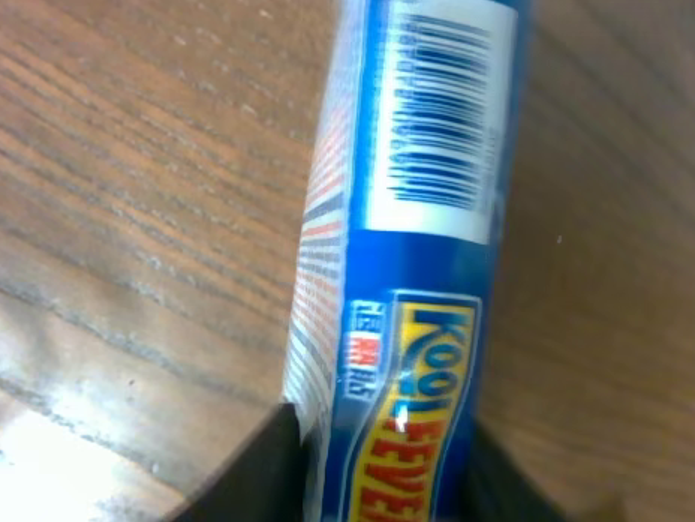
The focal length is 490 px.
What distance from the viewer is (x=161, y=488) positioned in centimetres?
16.3

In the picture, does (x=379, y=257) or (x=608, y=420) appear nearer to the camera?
(x=379, y=257)

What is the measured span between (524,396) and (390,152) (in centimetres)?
15.1

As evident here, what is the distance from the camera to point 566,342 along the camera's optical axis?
185 mm

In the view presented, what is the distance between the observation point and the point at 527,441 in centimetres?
18.4

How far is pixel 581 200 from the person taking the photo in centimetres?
18.4

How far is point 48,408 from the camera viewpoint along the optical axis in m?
0.16

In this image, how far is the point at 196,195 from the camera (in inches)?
6.38

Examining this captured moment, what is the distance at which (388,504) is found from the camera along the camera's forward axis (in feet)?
0.21

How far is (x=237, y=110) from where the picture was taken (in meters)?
0.16

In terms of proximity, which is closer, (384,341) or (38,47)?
(384,341)

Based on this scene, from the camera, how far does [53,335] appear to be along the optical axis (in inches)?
6.17

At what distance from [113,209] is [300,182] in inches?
2.37

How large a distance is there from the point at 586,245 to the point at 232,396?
143 mm

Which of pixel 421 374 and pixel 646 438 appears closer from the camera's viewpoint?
pixel 421 374

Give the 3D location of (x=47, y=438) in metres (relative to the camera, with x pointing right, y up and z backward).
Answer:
(-0.095, -0.056, -0.157)

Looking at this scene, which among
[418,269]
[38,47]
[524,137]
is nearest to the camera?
[418,269]

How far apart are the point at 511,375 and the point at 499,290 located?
33mm

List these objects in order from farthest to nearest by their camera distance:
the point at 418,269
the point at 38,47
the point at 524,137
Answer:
1. the point at 524,137
2. the point at 38,47
3. the point at 418,269

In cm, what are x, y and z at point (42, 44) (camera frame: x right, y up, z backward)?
(-9.4, 6.7, -15.3)

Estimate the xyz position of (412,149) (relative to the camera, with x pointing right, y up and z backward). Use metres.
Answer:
(0.009, 0.015, -0.063)

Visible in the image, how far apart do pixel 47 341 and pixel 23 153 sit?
2.31 inches

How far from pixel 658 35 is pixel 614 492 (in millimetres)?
185
